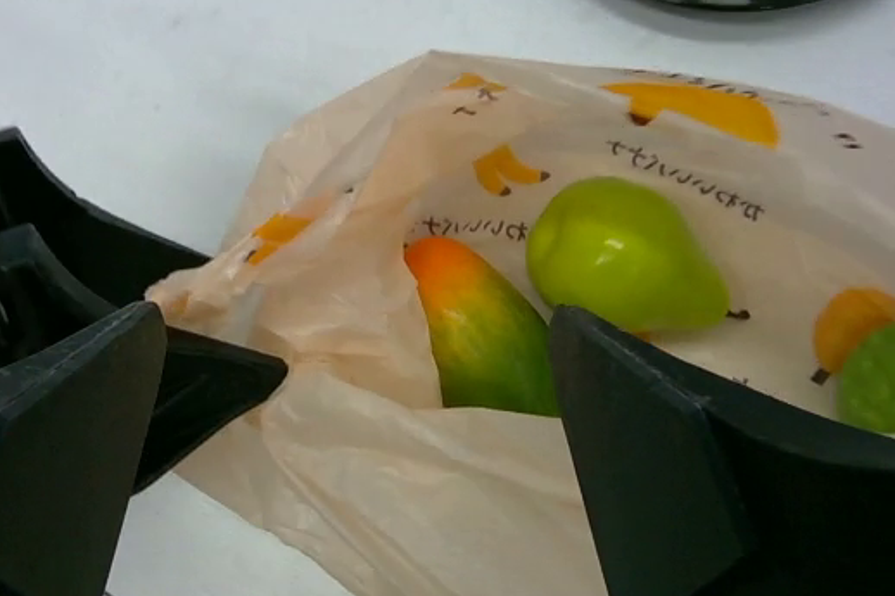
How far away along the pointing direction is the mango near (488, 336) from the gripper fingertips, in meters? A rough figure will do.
0.07
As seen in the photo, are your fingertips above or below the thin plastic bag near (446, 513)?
above
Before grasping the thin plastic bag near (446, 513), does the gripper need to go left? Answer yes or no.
no
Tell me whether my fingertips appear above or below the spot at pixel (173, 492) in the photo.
above
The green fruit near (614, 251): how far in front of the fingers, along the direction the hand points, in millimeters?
82
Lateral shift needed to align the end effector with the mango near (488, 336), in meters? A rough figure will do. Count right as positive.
0.05
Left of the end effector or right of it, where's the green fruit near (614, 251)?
right
